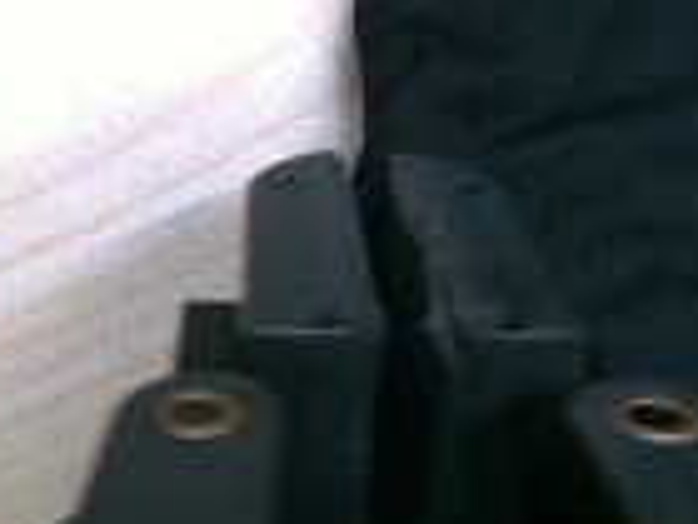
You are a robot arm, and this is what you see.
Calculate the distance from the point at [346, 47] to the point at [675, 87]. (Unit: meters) ~0.038 meters
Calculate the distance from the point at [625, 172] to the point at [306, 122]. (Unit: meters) ~0.037 meters
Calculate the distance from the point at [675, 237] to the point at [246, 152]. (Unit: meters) ~0.047 meters
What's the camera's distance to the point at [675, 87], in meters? ~0.111 meters
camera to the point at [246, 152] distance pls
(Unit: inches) ~4.8 inches
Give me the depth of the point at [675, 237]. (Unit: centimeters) ~10.6 centimeters
